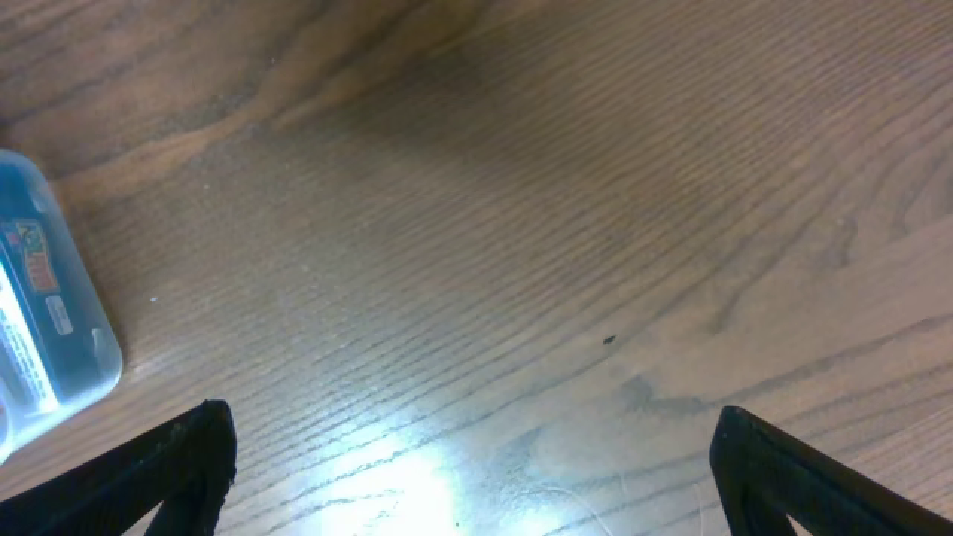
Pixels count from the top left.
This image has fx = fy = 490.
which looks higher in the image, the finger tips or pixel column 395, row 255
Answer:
Pixel column 395, row 255.
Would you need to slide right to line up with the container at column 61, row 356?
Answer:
Nope.
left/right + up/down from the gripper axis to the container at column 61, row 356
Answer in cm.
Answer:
left 16.0, down 3.8
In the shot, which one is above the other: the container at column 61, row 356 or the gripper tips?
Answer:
The container at column 61, row 356.
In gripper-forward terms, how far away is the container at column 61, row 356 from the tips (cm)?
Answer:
8.2
